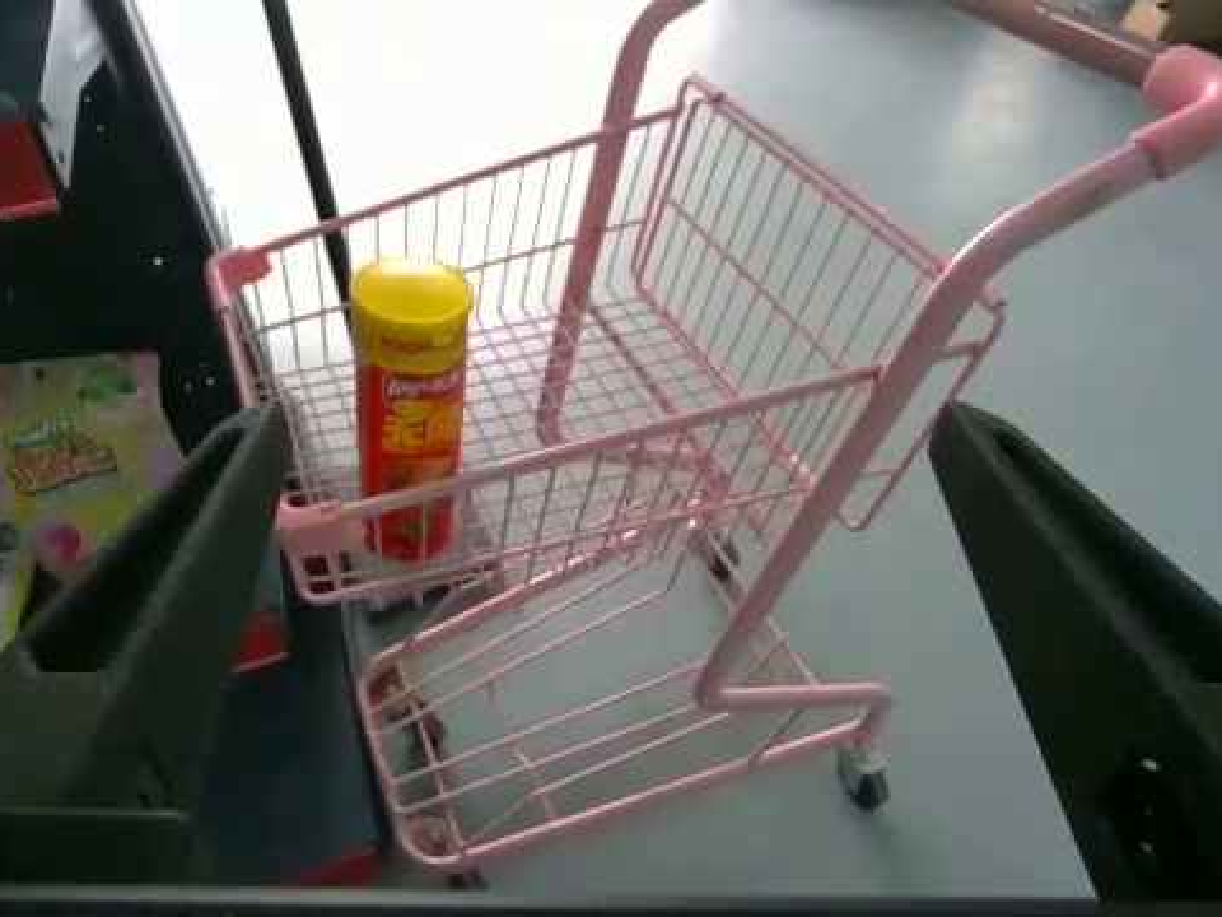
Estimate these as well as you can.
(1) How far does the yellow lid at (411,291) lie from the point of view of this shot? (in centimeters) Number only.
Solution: 47.0
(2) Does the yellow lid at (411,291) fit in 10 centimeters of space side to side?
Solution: Yes
